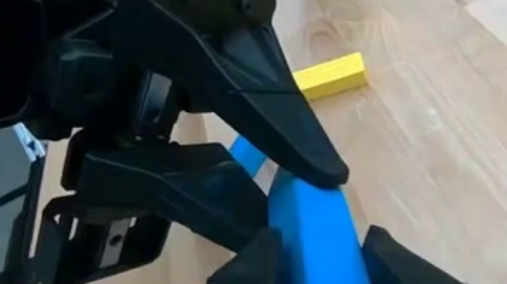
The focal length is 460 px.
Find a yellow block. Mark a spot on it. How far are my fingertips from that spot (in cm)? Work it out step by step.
Where the fingertips would meet: pixel (328, 245), depth: about 10.9 cm
Yellow block: pixel (327, 75), depth: about 35.9 cm
Ahead = object depth - fingertip depth = 35.9 - 10.9 = 25.0 cm
Right of the fingertips: about 2.4 cm
Down from the fingertips: about -9.0 cm
Straight-line distance = sqrt(ahead^2 + right^2 + down^2) = sqrt(25.0^2 + 2.4^2 + (-9.0)^2) = 26.7 cm
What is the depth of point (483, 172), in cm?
27.4
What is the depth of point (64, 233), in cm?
17.3
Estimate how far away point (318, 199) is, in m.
0.12
